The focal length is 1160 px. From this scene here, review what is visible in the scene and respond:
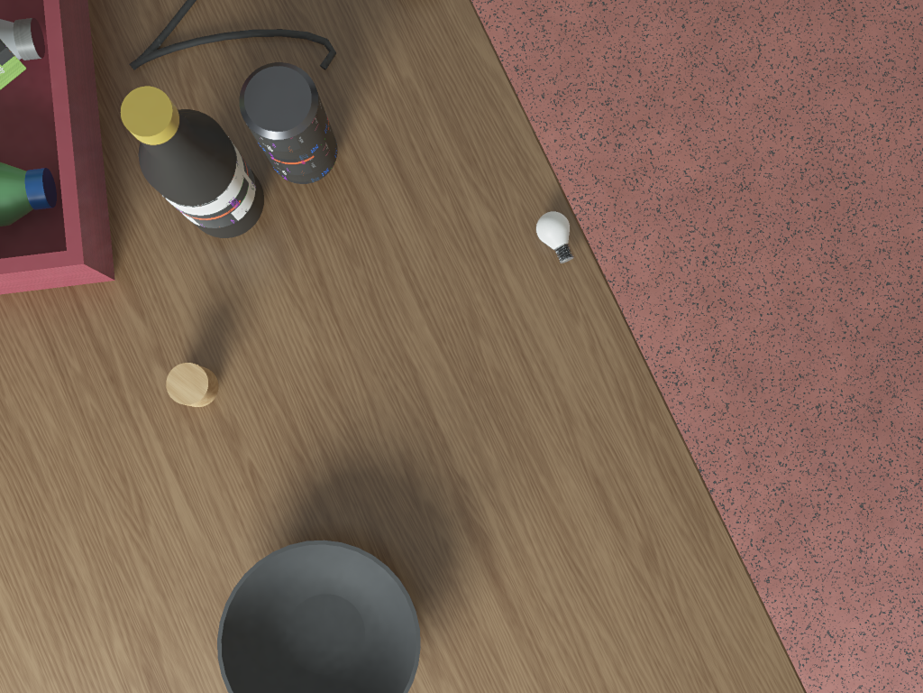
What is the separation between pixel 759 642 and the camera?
2.855 ft

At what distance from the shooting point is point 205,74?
0.910 meters

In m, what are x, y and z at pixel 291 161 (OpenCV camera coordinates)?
(-0.121, -0.132, 0.828)

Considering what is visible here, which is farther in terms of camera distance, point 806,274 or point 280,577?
point 806,274

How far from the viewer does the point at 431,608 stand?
872mm

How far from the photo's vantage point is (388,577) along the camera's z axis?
2.732 ft

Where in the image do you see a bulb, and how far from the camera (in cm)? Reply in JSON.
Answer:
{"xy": [555, 234], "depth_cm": 87.5}

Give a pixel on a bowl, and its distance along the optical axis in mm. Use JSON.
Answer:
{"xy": [319, 624], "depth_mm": 866}

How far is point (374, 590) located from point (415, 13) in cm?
44.8

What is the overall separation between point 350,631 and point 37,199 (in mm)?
396

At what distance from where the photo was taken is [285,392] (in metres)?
0.887

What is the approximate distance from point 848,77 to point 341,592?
3.579 ft

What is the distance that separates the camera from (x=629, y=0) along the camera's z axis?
5.214 ft

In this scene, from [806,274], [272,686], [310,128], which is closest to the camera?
[310,128]

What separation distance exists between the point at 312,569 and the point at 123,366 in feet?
0.698

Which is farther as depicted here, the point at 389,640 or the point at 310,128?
the point at 389,640

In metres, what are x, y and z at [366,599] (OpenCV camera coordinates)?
(-0.071, 0.189, 0.866)

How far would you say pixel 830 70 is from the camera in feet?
5.187

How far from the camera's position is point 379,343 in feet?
2.922
